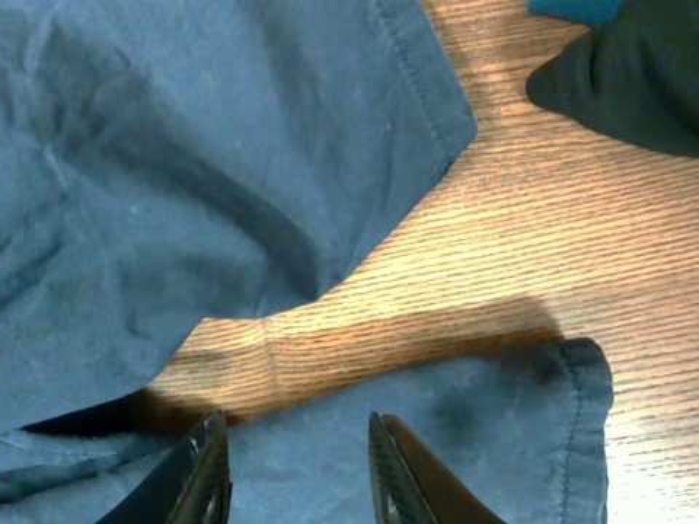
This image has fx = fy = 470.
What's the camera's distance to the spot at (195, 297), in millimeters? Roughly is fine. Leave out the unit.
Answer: 167
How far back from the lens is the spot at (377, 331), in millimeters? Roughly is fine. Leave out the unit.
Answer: 175
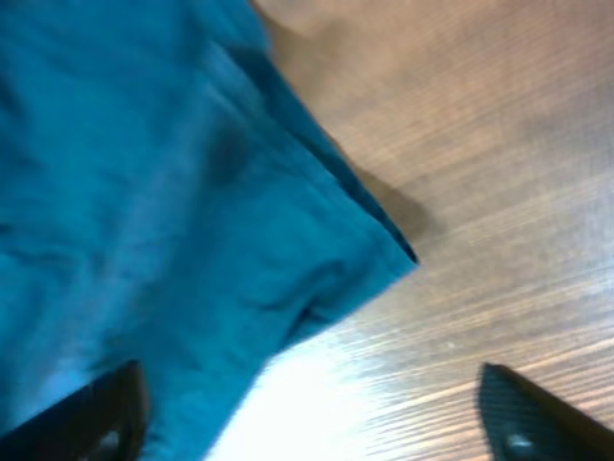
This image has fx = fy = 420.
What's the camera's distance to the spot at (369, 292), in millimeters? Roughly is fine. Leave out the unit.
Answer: 231
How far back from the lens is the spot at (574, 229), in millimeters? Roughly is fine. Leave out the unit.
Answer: 195
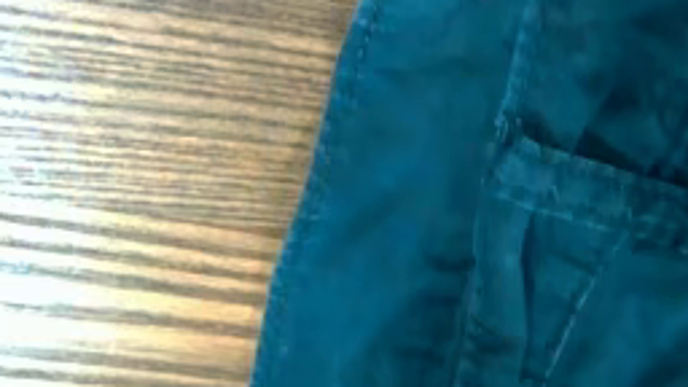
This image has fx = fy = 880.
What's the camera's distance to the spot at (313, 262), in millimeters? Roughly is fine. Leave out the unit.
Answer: 163
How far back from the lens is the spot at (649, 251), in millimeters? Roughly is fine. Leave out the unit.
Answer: 148
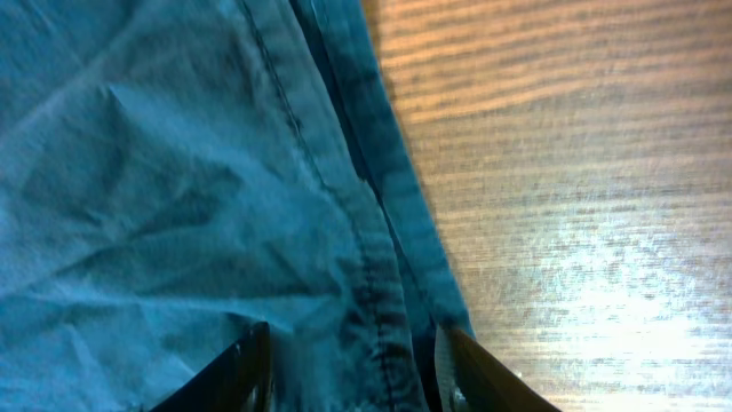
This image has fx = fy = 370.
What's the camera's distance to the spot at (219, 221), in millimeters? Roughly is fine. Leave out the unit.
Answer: 123
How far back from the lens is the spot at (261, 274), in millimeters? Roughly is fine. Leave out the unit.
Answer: 126
